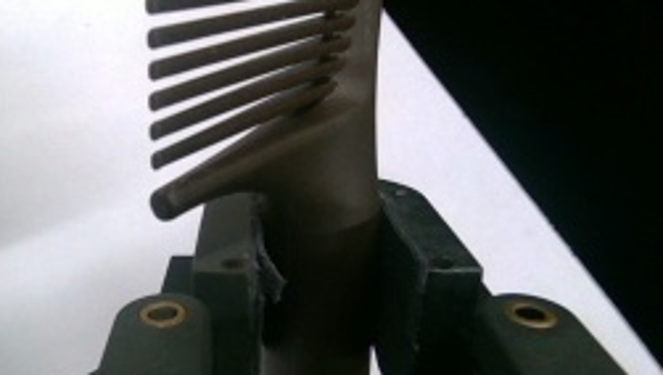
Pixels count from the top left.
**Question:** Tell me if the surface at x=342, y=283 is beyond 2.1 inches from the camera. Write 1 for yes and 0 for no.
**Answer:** 1

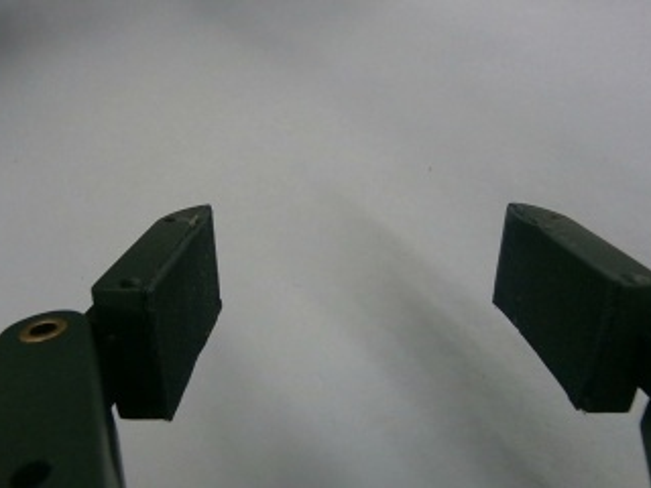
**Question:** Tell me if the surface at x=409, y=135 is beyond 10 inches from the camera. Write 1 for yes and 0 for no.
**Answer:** 0

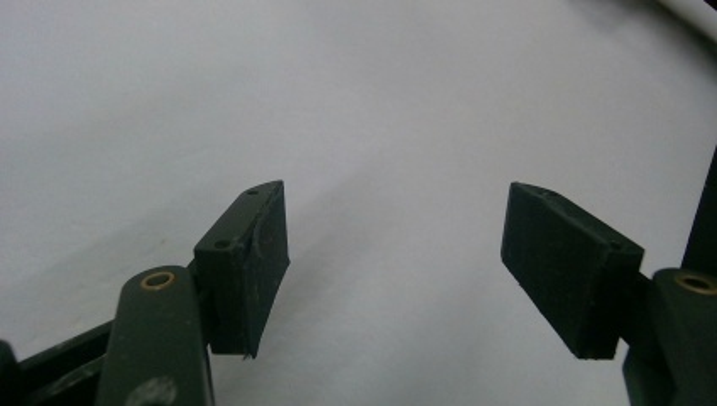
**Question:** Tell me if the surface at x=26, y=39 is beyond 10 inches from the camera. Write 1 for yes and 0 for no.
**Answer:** 0

